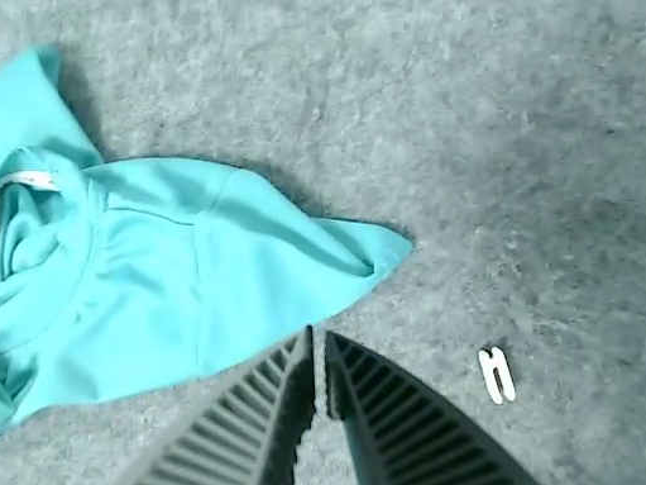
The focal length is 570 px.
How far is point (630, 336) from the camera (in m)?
0.217
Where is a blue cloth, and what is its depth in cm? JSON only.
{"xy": [143, 275], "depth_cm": 23.3}
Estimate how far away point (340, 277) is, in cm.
21.8
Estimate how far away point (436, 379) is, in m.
0.226
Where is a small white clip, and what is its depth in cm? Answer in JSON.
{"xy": [492, 361], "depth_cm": 22.2}
